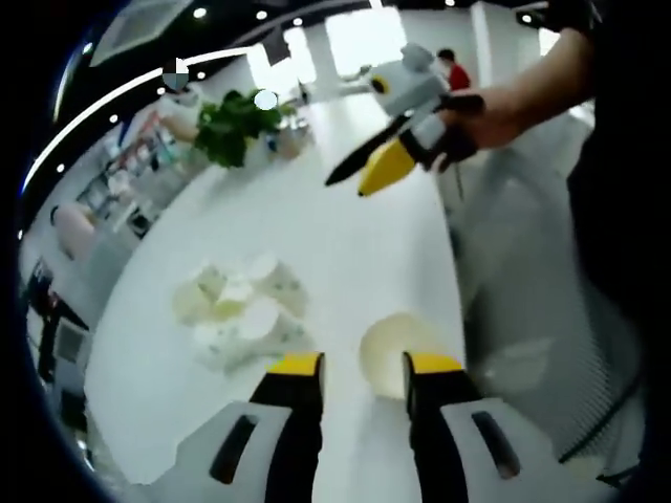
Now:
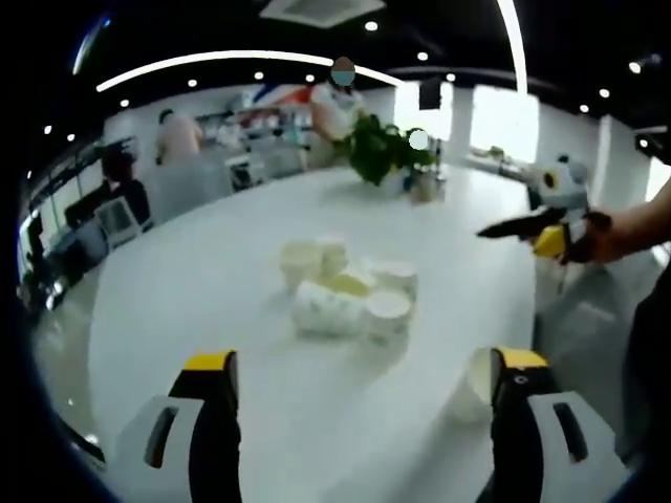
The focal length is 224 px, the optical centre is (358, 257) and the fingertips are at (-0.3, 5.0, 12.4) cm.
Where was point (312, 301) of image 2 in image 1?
[209, 344]
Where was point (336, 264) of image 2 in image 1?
[215, 289]
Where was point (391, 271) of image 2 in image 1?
[254, 276]
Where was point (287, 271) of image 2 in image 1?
[184, 321]
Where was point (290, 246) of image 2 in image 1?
[176, 295]
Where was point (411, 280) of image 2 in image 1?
[277, 274]
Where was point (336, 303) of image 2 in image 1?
[226, 335]
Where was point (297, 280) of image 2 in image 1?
[195, 325]
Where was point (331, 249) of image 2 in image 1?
[205, 277]
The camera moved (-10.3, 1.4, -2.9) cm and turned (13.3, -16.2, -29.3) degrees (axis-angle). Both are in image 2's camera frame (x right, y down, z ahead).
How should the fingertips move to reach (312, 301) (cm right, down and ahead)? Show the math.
In image 1: (209, 344)
Lens distortion: too large to triangulate
Depth ≈ 26.8 cm
Right of the camera = (x - centre x) * depth / focal length = (312 - 358) * 26.8 / 224 = -5.5 cm
Down from the camera = (y - centre y) * depth / focal length = (301 - 257) * 26.8 / 224 = 5.3 cm
Offset = (right, down, depth) - fingertips = (-5.5, 5.3, 26.8) - (-0.3, 5.0, 12.4) = (-5.2, 0.3, 14.4) cm
Would closing now pinch that exact spot? no
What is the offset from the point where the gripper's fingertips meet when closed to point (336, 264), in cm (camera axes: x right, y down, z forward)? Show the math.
In image 1: (215, 289)
Lens distortion: too large to triangulate
Depth ≈ 35.4 cm
Right of the camera = (x - centre x) * depth / focal length = (336 - 358) * 35.4 / 224 = -3.5 cm
Down from the camera = (y - centre y) * depth / focal length = (264 - 257) * 35.4 / 224 = 1.1 cm
Offset = (right, down, depth) - fingertips = (-3.5, 1.1, 35.4) - (-0.3, 5.0, 12.4) = (-3.2, -3.9, 23.0) cm
Would closing now pinch that exact spot? no
